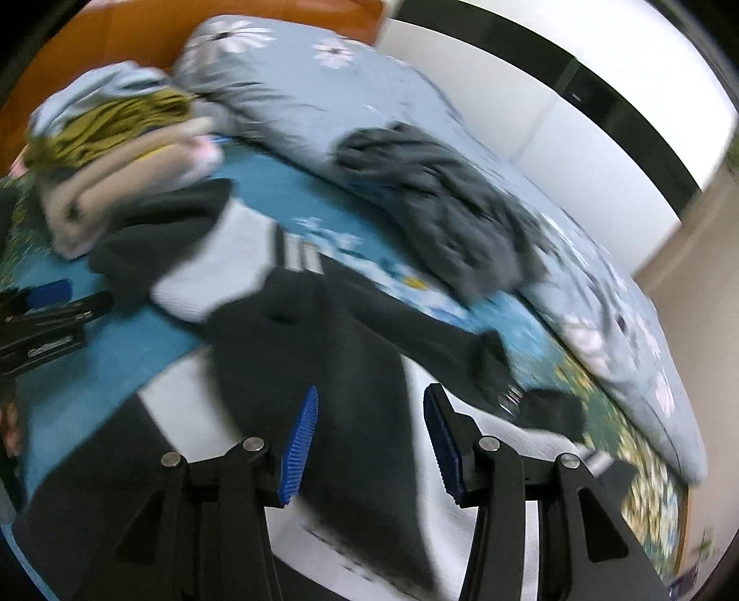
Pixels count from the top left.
Between the point at (354, 433) and the point at (573, 428), which is at greater depth? Return JSON. -> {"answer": "point at (573, 428)"}
How far is the point at (473, 100) from me, looking through this camera? In inches, please. Return JSON. -> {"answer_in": 44.6}
What's the length of the vector from the point at (473, 100) to the point at (573, 428)? In inches, please. Return JSON. -> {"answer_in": 64.0}
Compared with the point at (466, 451), is the point at (137, 268) closer to the camera? Return JSON. -> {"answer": false}
is the camera less than 30 in away from the point at (283, 177)
Return JSON. -> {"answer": true}
